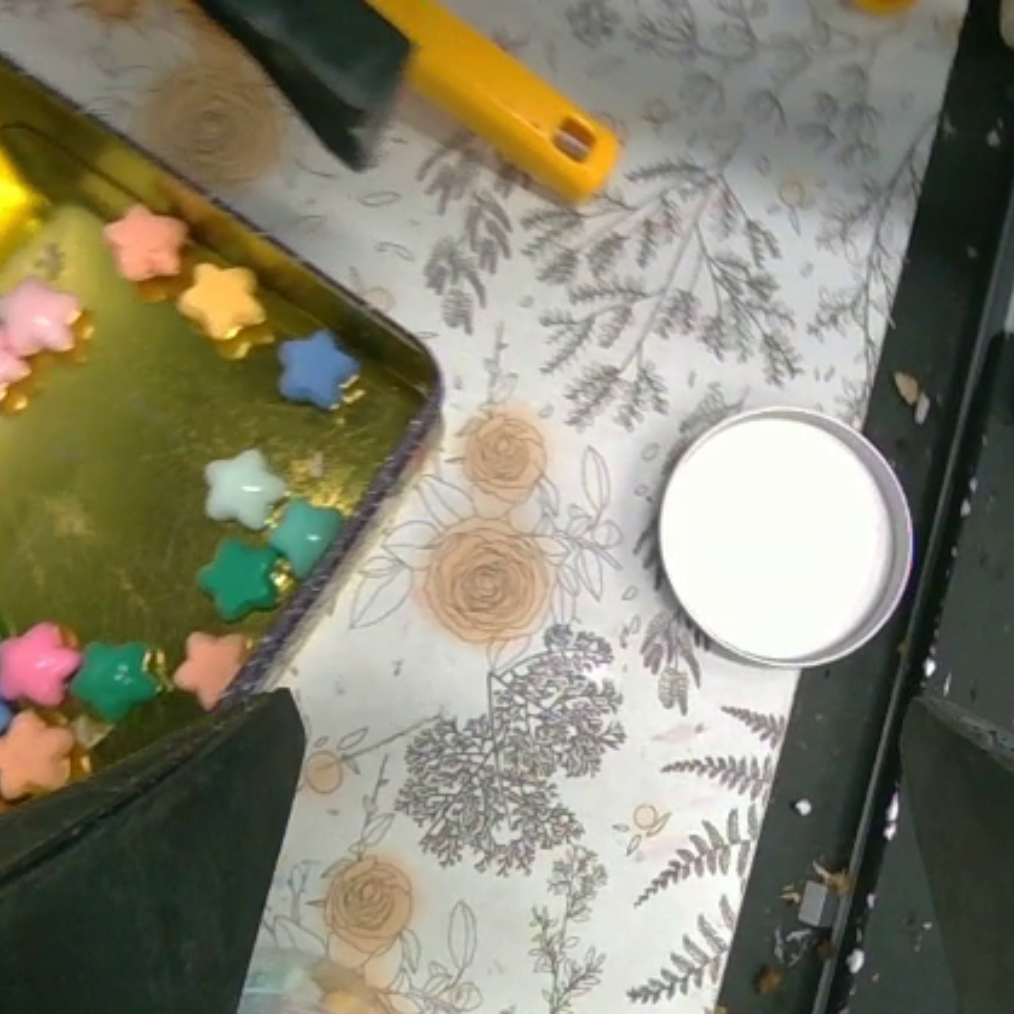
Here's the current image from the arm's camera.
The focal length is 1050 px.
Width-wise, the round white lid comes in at 9 cm.
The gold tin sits 31 cm from the camera.
